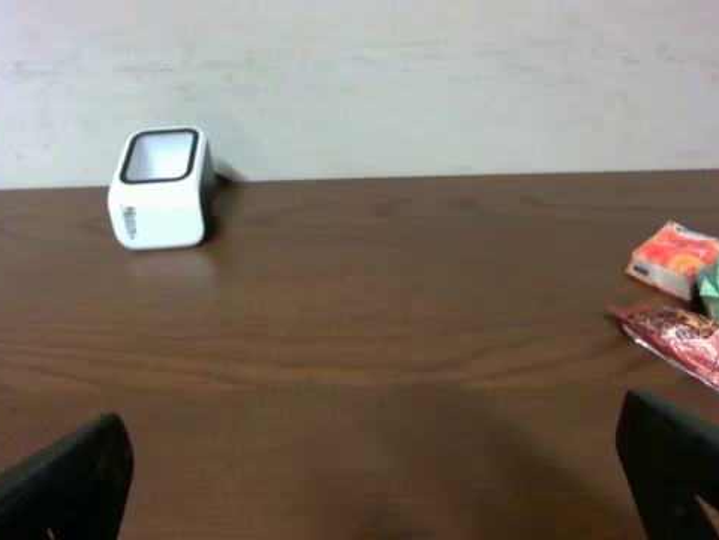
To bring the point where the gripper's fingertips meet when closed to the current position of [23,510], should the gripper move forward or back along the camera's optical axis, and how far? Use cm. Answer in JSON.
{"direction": "back", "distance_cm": 2.8}

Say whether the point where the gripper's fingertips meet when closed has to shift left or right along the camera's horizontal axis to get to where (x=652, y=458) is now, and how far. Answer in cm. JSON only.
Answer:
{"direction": "right", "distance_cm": 5.1}

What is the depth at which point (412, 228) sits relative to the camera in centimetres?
50.0

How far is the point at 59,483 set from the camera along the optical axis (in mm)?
75

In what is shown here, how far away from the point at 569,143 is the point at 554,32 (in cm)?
12.6

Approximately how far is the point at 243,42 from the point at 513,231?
1.146 feet

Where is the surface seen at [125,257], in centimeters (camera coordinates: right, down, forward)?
(-23.1, -1.3, 47.9)

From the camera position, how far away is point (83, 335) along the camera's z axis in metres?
0.38

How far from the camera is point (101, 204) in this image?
1.903 feet

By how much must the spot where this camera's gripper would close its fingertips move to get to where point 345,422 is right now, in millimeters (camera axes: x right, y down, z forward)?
(-8, 60, 208)

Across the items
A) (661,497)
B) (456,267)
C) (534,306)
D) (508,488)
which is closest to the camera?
(661,497)

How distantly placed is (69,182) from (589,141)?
0.65 meters

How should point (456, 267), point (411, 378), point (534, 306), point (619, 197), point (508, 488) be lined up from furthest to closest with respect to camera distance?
1. point (619, 197)
2. point (456, 267)
3. point (534, 306)
4. point (411, 378)
5. point (508, 488)

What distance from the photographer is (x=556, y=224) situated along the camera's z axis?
496 mm

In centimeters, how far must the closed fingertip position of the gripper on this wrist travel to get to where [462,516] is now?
18.8

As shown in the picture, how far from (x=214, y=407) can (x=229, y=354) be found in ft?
0.16

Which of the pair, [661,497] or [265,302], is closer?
[661,497]

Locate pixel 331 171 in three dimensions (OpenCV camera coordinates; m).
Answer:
(-0.034, -0.121, 0.599)

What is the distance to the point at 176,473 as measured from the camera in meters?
0.28

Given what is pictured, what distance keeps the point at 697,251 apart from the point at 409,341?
244mm

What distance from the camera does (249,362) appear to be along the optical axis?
350mm

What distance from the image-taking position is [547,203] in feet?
1.75

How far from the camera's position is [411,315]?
385 mm

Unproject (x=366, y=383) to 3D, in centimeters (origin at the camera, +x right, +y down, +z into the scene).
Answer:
(0.5, 7.6, 32.8)

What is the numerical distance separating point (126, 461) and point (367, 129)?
516mm

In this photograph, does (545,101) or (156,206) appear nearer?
(156,206)

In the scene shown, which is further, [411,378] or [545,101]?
[545,101]
